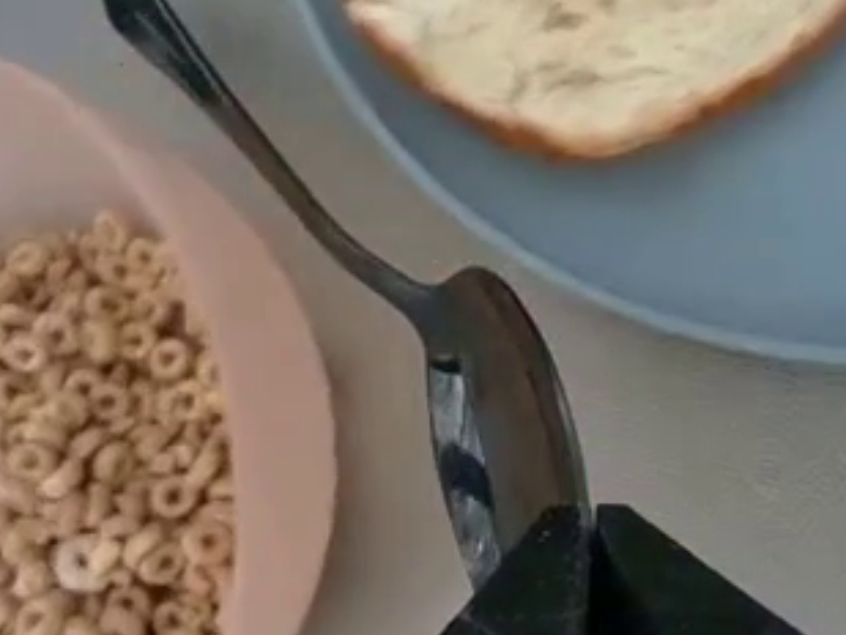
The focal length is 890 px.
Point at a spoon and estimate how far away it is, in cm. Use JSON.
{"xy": [507, 461], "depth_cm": 12.5}
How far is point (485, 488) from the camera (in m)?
0.127
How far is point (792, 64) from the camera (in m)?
0.157
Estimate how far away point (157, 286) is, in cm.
20.1
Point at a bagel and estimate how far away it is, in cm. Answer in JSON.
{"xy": [600, 39], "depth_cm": 16.4}
